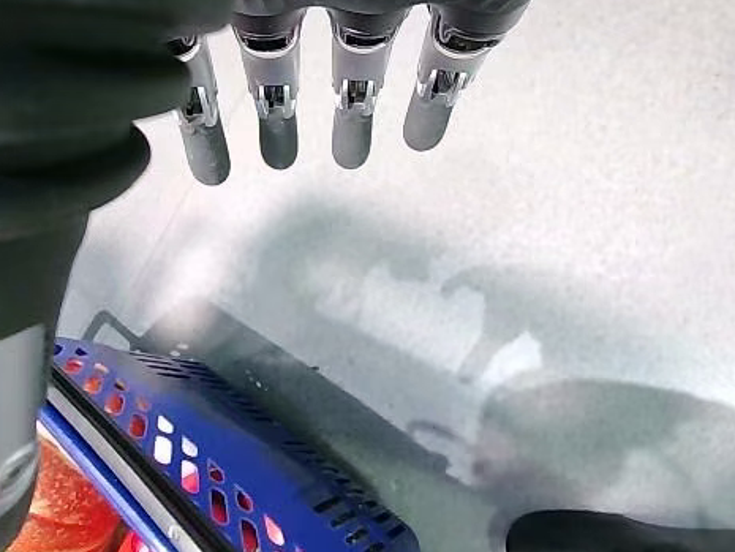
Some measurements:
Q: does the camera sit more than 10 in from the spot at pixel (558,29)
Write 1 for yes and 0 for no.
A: 1
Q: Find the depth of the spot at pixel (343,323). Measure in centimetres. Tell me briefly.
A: The distance from the camera to the spot at pixel (343,323) is 59.4 cm.
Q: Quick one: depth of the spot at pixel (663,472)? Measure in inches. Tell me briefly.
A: From the lens, the spot at pixel (663,472) is about 19.2 in away.
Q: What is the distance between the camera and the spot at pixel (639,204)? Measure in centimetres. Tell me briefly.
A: Looking through the camera, the spot at pixel (639,204) is about 52.5 cm away.
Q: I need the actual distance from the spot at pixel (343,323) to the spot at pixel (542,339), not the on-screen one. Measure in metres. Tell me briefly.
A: Straight-line distance, the spot at pixel (343,323) to the spot at pixel (542,339): 0.214 m.
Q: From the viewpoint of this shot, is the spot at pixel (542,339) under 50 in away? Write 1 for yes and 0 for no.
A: 1
